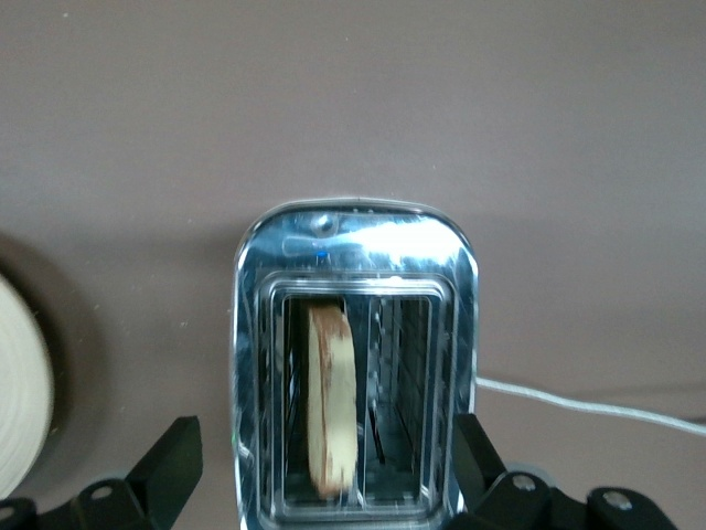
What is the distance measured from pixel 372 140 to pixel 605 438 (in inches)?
16.22

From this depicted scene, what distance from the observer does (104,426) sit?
17.14 inches

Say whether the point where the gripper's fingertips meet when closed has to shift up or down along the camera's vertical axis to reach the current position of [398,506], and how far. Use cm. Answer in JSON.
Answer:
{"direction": "down", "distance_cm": 9.8}

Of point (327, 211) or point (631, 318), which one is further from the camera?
point (631, 318)

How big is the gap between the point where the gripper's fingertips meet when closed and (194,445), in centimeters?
4.8

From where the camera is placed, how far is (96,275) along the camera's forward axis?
1.367ft

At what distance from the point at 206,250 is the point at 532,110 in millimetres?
351

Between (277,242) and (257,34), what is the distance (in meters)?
0.259

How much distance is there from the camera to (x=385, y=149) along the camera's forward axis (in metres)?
0.419

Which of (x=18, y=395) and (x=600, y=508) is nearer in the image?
(x=600, y=508)

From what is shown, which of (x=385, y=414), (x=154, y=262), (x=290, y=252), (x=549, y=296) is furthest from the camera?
(x=549, y=296)

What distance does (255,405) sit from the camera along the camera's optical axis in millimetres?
259

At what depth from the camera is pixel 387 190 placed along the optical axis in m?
0.424

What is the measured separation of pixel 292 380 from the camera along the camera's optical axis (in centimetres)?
27.7

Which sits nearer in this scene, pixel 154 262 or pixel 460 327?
pixel 460 327

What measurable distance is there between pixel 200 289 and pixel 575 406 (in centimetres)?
41.8

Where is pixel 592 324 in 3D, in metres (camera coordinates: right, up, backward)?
(0.254, -0.061, -0.454)

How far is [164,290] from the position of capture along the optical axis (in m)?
0.423

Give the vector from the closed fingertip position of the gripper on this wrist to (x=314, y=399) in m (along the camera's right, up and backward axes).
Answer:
(-0.012, -0.014, -0.074)

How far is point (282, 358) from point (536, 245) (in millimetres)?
302

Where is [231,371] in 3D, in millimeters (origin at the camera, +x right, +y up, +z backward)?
(-76, -64, -259)

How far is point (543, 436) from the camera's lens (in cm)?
46.5

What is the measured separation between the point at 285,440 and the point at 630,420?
1.329 ft

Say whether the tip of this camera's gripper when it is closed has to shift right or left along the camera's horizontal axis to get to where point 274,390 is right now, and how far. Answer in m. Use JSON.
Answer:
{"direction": "left", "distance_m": 0.039}

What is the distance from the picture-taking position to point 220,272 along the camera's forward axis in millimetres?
424

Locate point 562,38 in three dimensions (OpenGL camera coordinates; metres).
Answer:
(0.203, 0.225, -0.416)

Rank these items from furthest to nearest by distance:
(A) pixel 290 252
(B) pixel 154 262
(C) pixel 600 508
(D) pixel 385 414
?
(B) pixel 154 262 > (D) pixel 385 414 > (A) pixel 290 252 > (C) pixel 600 508
